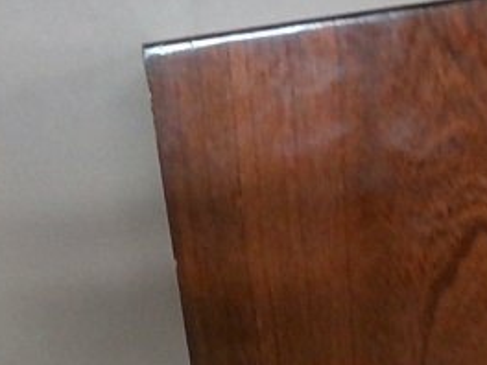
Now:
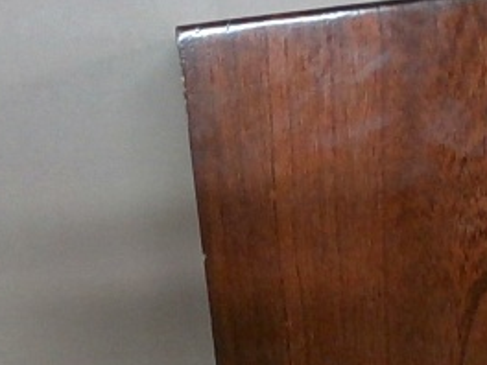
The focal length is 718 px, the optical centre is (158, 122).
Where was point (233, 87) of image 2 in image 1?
[198, 101]
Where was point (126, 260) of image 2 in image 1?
[112, 263]
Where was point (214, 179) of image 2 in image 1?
[183, 189]
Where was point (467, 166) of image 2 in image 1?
[424, 170]
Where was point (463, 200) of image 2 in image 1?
[421, 202]
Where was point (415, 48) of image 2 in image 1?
[371, 59]
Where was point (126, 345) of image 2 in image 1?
[114, 344]
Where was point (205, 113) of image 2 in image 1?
[172, 126]
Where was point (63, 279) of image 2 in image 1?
[52, 282]
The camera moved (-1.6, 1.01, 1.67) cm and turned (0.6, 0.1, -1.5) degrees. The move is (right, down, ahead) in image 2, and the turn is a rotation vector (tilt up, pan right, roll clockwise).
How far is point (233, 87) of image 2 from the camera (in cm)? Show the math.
In image 1: (198, 101)
Lens distortion: small
Without the rotation = (198, 101) rotated by (-0.6, -0.1, 1.5) degrees = (197, 110)
Disparity in x = 197 − 233 = -36 px
Pixels from centre = 197 − 158 = 39 px
Depth = (focal length × move right − pixels from centre × move ahead) ÷ disparity = (718 × (-1.6) − 39 × 1.67) ÷ (-36) = (-1148.8 − 65.13) ÷ (-36) = -1213.93 ÷ (-36) = 33.7 cm
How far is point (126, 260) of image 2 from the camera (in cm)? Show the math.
In image 1: (112, 263)
Lens distortion: small
Without the rotation = (112, 263) rotated by (-0.6, -0.1, 1.5) degrees = (107, 270)
Disparity in x = 107 − 126 = -19 px
Pixels from centre = 107 − 158 = -51 px
Depth = (focal length × move right − pixels from centre × move ahead) ÷ disparity = (718 × (-1.6) − (-51) × 1.67) ÷ (-19) = (-1148.8 − (-85.17)) ÷ (-19) = -1063.63 ÷ (-19) = 56.0 cm
